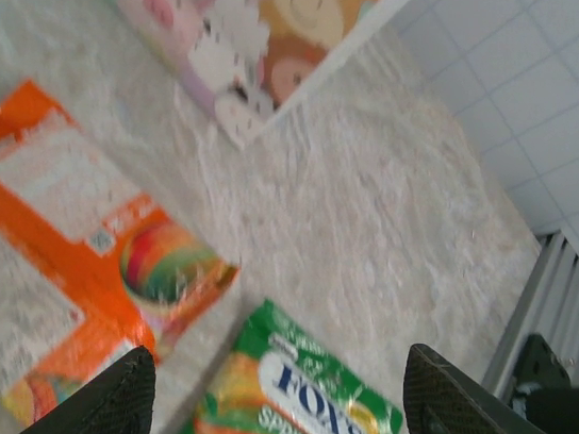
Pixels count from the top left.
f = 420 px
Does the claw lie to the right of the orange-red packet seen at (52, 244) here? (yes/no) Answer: yes
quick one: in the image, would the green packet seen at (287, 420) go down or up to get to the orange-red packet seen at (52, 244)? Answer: up
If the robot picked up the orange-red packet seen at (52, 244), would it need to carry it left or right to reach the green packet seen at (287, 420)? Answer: right
